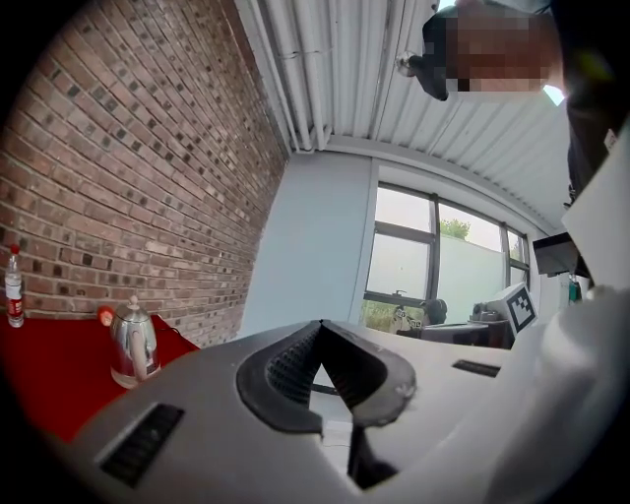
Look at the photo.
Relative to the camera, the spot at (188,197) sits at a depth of 2.0ft.
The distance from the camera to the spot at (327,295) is 4.2ft.
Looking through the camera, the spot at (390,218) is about 5.2ft away.
